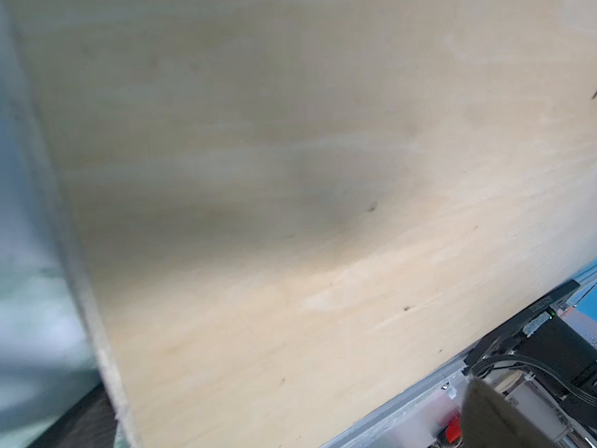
| depth at the board at (306, 175) | 2.9 in |
| range to the spot at (331, 119) | 2.7 in |
| the spot at (402, 46) distance to camera | 2.6 in |
| closest between the spot at (230, 403) and the spot at (576, 2) | the spot at (576, 2) |
| deeper of the spot at (162, 422) and the spot at (46, 419) | the spot at (162, 422) |
| d(the spot at (162, 422), the board at (306, 175)) | 3.2 in |
| estimated depth of the spot at (190, 274) | 2.9 in |
